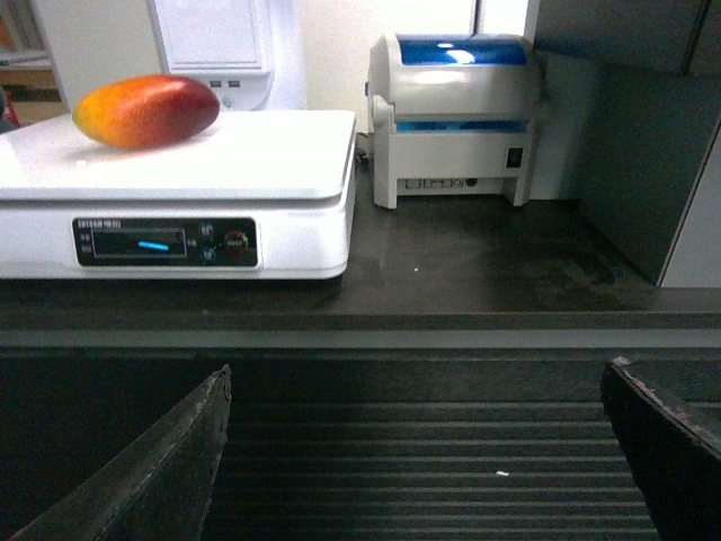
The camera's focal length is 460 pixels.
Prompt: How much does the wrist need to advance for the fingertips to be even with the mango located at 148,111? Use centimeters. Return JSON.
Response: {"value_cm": 31.3}

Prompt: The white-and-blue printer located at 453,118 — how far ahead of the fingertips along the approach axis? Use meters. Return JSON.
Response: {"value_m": 0.404}

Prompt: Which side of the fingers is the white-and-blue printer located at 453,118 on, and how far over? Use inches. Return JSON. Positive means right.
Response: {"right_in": 2.8}

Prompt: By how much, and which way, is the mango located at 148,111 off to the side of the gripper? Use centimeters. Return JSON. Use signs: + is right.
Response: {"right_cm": -19.4}

